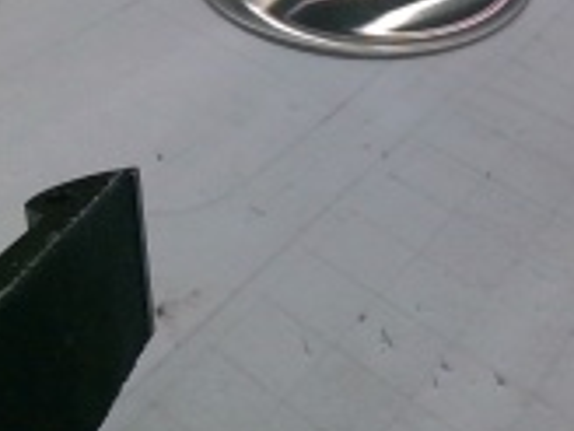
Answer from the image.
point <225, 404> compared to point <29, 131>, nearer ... Point <225, 404>.
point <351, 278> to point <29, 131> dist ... 4.7 inches.
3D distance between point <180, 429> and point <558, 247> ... 4.6 inches.
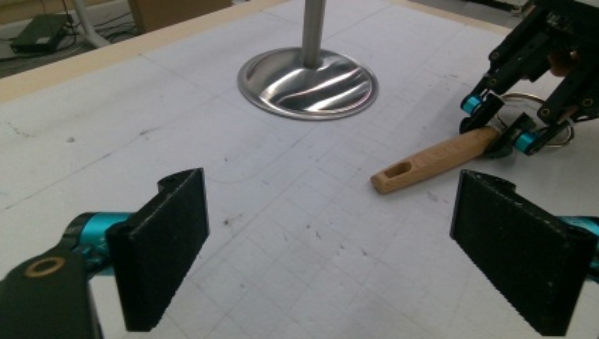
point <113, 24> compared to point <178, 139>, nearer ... Point <178, 139>.
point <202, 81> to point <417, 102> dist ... 8.9 inches.
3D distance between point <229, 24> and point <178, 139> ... 10.0 inches.
